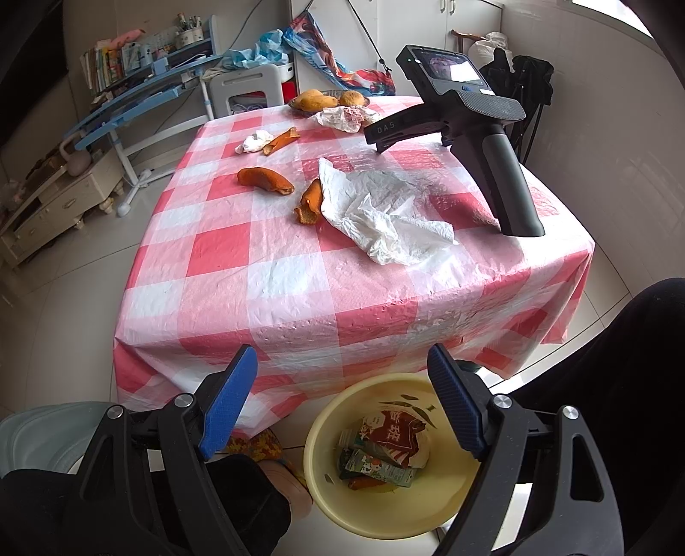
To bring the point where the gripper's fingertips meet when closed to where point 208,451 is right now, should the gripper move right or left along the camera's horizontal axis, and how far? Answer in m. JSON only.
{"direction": "left", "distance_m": 0.041}

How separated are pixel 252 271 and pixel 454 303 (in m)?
0.151

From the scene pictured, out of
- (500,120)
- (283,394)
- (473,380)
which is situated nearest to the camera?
(473,380)

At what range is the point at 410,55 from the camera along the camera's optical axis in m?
0.182

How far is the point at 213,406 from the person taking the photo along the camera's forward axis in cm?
7.4

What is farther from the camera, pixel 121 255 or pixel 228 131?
pixel 121 255

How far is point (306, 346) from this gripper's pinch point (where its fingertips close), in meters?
0.062

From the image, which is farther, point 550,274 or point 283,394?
point 283,394

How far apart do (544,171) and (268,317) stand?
154.2 centimetres

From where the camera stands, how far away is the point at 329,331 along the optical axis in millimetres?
174

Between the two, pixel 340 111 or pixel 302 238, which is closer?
pixel 302 238

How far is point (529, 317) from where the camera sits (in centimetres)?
28.7

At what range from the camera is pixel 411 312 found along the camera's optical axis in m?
0.177

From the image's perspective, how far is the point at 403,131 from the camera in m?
0.219

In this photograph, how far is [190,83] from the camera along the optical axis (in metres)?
0.730

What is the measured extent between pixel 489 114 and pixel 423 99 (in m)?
0.069

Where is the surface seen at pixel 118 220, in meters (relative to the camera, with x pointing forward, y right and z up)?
(0.973, -1.142, 0.293)

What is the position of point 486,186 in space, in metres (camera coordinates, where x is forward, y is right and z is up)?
(0.195, 0.127, 0.080)

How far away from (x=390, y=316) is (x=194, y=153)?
0.378 m

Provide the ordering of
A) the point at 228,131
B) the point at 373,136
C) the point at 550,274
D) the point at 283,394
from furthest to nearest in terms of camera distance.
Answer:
the point at 228,131 → the point at 283,394 → the point at 373,136 → the point at 550,274

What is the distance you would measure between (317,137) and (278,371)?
309 mm

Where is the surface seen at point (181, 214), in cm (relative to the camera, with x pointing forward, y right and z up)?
(23.9, -17.0, 6.8)

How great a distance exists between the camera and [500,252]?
0.625ft

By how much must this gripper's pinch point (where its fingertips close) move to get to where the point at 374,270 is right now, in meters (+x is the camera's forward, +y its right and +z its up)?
(0.055, 0.024, 0.040)

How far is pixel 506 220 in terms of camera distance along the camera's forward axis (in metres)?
0.187

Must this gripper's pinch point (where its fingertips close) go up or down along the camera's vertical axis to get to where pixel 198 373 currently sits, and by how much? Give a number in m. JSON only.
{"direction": "down", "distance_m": 0.049}

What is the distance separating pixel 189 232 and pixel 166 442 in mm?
214
